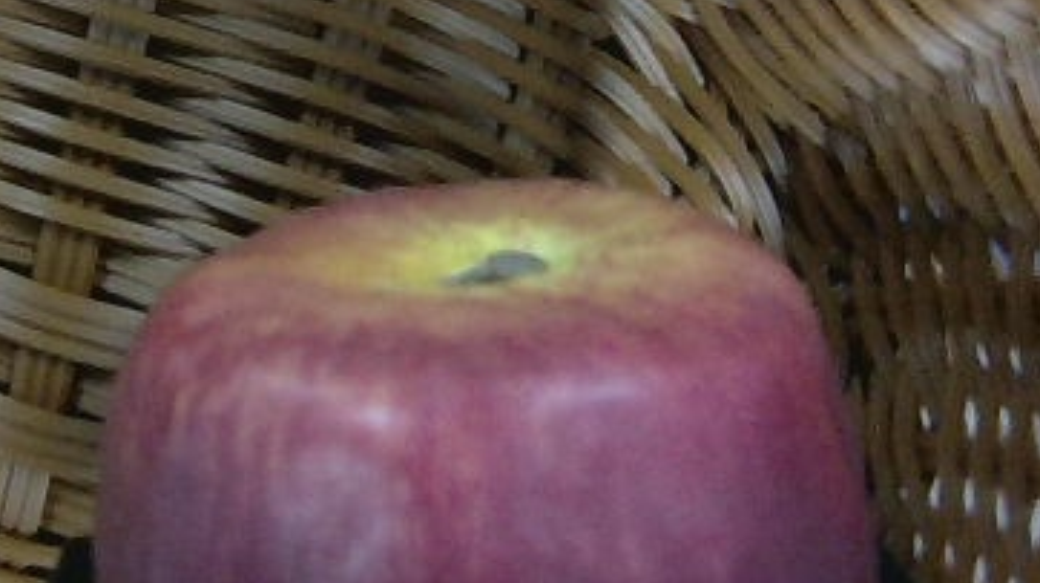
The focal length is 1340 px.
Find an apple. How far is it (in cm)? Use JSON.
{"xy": [484, 498], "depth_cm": 11.2}
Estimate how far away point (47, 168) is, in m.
0.189
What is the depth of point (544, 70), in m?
0.189
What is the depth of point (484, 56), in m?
0.188
